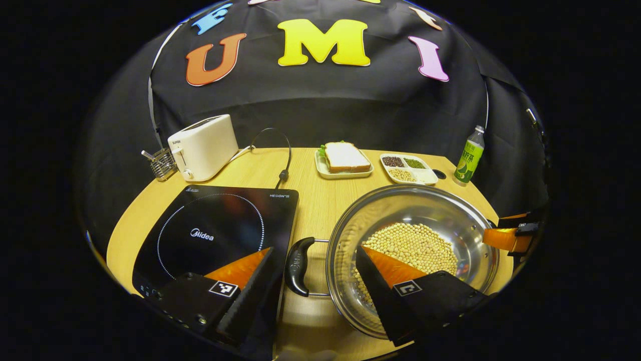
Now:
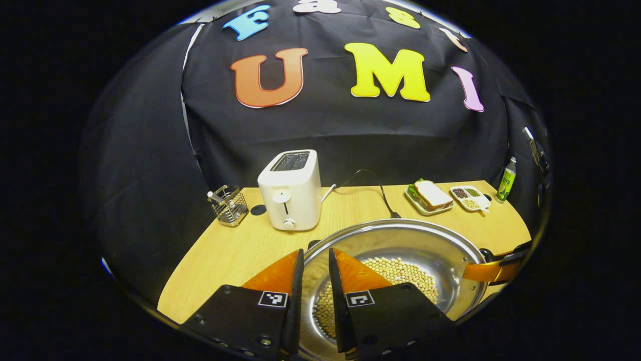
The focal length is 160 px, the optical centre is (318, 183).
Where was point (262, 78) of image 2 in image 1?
[206, 62]
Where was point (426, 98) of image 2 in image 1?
[365, 62]
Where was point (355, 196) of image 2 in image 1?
[264, 156]
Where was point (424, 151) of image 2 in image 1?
[359, 116]
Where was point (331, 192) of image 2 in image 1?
[246, 152]
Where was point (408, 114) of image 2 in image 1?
[341, 78]
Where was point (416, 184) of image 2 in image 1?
[328, 145]
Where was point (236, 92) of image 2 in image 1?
[186, 75]
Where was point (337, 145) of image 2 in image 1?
[263, 110]
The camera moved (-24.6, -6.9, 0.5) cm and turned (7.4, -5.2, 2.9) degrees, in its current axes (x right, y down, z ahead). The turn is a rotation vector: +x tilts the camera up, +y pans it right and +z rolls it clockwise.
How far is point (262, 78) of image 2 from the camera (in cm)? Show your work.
Same point in image 1: (206, 62)
Lens distortion: too large to triangulate
Depth ~ 43.2 cm
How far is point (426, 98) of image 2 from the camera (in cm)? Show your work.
Same point in image 1: (365, 62)
Lens distortion: too large to triangulate
Depth ~ 44.0 cm
